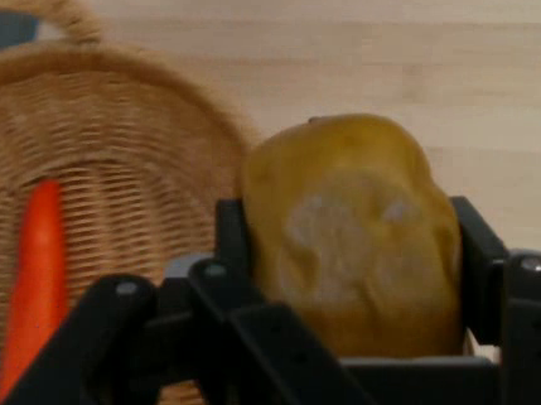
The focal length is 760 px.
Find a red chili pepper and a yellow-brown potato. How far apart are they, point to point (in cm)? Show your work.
Red chili pepper: at (35, 283), depth ≈ 40.1 cm
Yellow-brown potato: at (353, 226), depth ≈ 15.0 cm
Gap in the image plane ≈ 13.6 cm
Depth gap = 40.1 - 15.0 = 25.1 cm
Total distance = √(gap in the image plane² + depth gap²) = √(13.6² + 25.1²) = 28.5 cm
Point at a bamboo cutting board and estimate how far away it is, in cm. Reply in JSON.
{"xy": [402, 42], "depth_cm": 43.7}
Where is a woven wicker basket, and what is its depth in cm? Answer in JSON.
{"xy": [138, 119], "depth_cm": 41.7}
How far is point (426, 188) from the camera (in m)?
0.161
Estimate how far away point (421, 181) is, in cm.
16.2
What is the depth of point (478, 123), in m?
0.413
